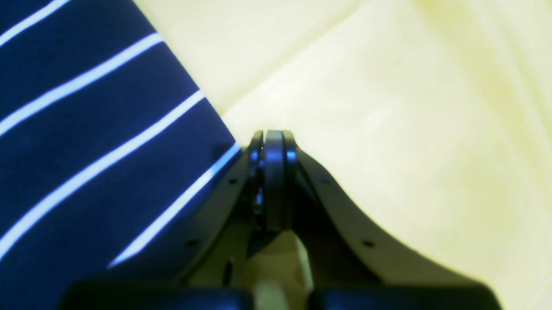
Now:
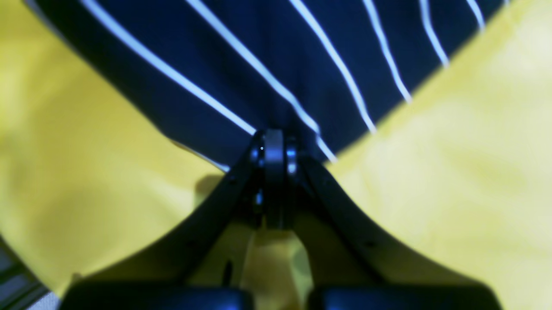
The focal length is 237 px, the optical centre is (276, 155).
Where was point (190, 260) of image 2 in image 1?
on the gripper
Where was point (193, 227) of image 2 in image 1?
on the gripper
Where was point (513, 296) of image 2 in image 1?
out of view
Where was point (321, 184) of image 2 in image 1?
on the gripper
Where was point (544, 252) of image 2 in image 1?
out of view
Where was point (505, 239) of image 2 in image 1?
out of view
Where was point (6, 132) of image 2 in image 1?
out of view
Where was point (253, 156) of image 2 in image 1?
on the gripper
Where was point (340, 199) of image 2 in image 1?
on the gripper
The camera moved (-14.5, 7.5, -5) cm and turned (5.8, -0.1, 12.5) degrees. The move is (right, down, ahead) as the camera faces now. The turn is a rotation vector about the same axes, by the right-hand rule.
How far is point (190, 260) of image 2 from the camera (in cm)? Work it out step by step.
Match in image 1: it moves with the camera, so can't triangulate
Depth by eye ≈ 5.0 cm
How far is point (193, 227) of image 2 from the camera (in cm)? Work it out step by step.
Match in image 1: it moves with the camera, so can't triangulate
Depth by eye ≈ 6.2 cm
